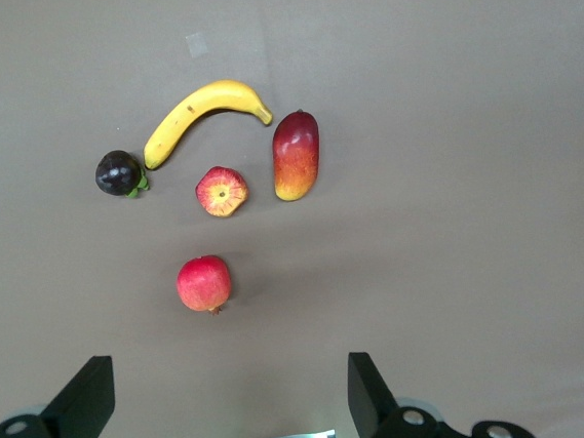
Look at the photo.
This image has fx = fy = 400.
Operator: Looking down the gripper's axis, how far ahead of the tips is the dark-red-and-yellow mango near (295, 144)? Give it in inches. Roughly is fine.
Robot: 14 inches
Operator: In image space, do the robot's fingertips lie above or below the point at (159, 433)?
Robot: Above
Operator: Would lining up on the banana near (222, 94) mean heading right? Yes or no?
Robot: No
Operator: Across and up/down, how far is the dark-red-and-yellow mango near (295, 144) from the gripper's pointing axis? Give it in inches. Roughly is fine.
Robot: Right 2 inches, up 5 inches
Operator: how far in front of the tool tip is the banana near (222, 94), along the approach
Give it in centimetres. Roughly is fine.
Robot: 38 centimetres
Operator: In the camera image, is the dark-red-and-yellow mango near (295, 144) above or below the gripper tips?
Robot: Above
